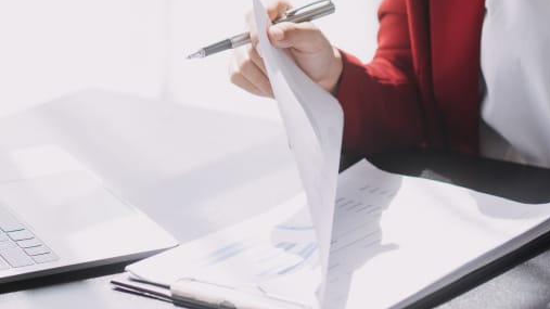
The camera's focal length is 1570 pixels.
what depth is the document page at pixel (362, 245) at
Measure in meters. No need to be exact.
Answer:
1.2 metres
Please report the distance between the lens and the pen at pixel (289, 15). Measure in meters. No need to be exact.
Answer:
1.4 metres
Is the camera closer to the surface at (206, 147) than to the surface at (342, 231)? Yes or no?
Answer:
No
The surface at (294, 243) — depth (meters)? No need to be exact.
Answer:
1.2 metres
